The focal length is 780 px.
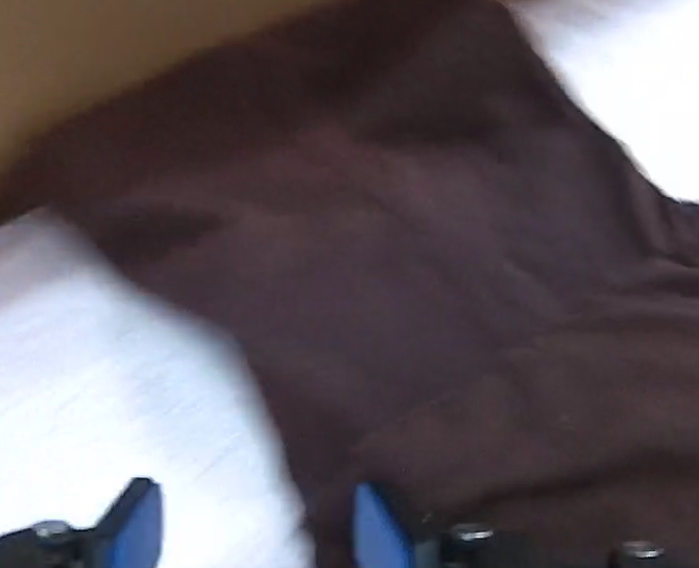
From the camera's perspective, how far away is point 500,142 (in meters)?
0.290

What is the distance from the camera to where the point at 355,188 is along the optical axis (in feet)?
0.869

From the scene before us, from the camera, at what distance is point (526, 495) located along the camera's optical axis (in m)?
0.177

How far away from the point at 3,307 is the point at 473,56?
0.195 meters

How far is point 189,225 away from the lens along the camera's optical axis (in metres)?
0.235

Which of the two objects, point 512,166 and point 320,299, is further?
point 512,166

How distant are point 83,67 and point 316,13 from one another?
3.69 inches

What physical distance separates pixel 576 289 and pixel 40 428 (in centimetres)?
17.4

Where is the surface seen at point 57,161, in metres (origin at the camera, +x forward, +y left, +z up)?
(0.236, 0.092, 0.040)

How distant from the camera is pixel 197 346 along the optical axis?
23.9cm

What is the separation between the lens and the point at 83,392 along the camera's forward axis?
0.224m

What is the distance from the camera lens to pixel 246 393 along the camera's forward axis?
0.762 ft

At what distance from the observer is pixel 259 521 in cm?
20.9

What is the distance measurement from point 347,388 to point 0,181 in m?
0.126

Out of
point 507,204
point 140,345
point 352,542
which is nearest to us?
point 352,542

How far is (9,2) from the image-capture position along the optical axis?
0.580 feet

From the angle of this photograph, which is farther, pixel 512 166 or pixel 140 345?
pixel 512 166

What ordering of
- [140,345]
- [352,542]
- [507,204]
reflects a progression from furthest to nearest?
1. [507,204]
2. [140,345]
3. [352,542]

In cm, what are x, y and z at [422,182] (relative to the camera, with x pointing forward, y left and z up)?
(27.5, -2.6, 3.6)

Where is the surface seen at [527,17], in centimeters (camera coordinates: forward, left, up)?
(37.9, -9.3, 13.6)

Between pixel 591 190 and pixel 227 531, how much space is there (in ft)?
0.586

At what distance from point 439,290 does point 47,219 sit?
0.442 ft
